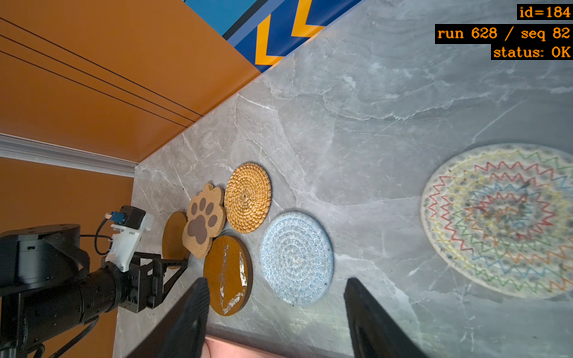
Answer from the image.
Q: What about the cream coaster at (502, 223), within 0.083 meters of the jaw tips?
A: No
